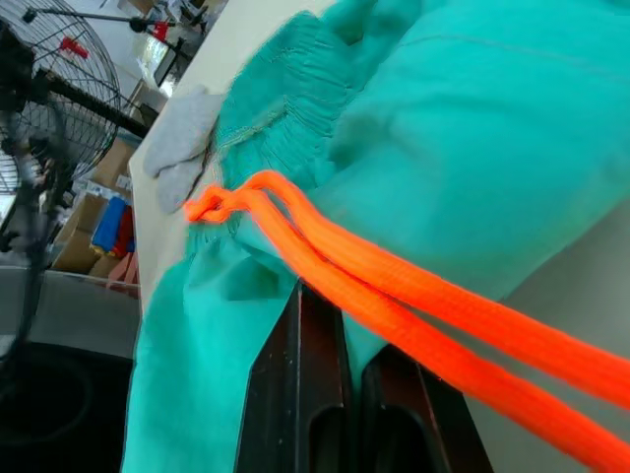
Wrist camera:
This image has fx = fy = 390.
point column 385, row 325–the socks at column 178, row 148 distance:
40 centimetres.
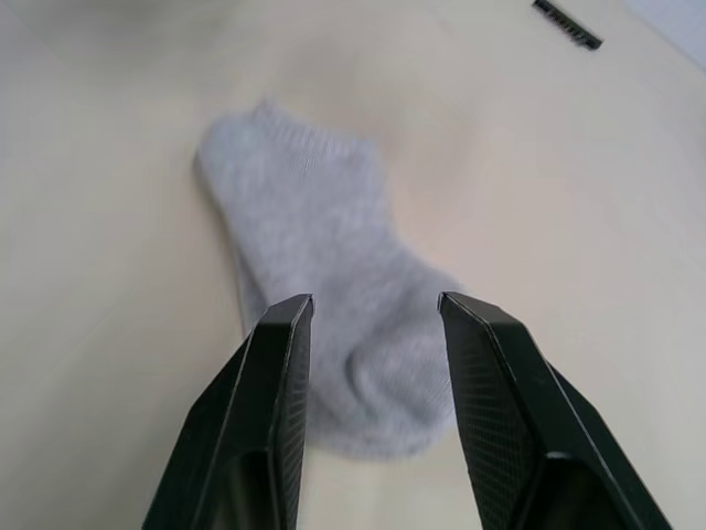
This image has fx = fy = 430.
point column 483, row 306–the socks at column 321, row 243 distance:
12 centimetres.
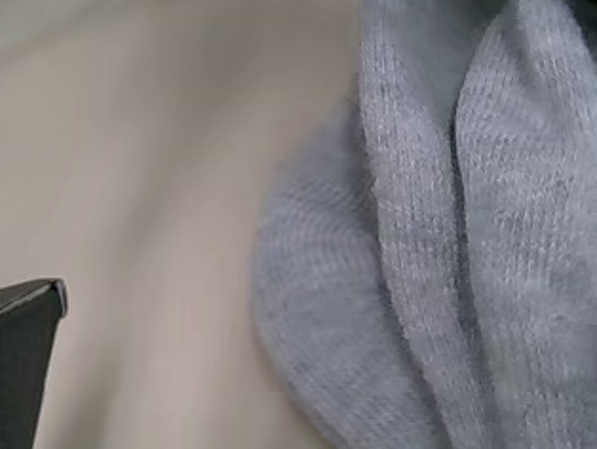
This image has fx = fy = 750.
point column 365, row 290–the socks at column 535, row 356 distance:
4 centimetres.
